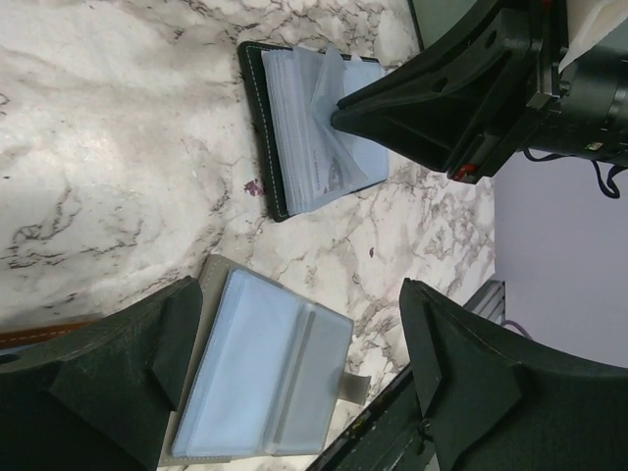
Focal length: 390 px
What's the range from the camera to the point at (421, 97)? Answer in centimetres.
20.8 centimetres
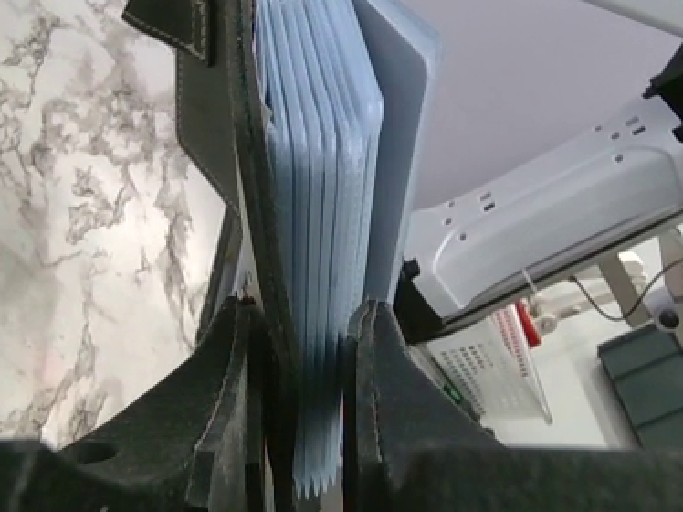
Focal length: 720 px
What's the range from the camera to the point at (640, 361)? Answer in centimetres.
271.4 centimetres
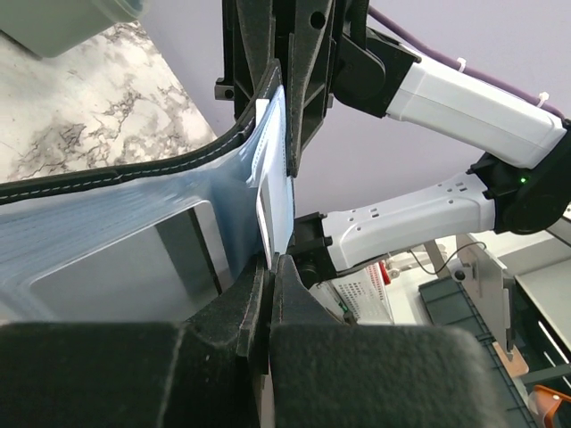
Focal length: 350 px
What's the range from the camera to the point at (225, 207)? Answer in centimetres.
11.5 centimetres
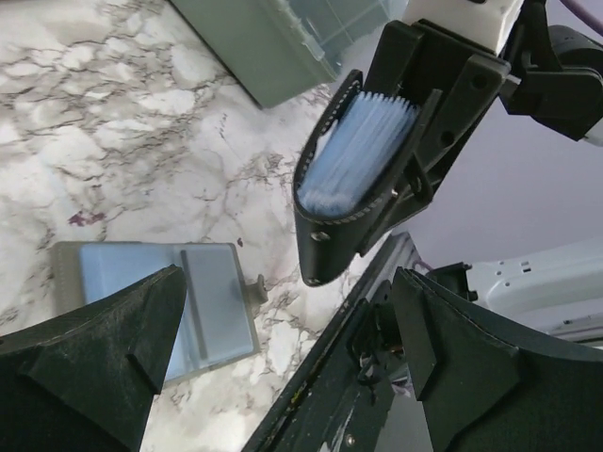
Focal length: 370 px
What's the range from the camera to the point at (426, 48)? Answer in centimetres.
20.8 centimetres
